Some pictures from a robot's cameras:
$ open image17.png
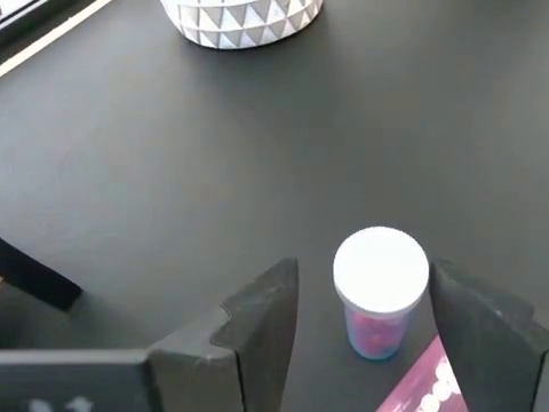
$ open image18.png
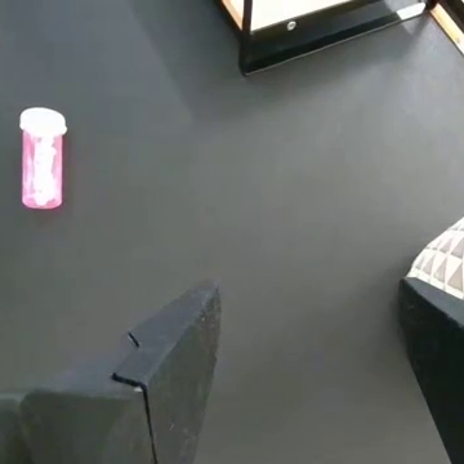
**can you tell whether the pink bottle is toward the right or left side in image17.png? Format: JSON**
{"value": "right"}

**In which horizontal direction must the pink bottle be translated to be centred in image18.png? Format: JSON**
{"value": "right"}

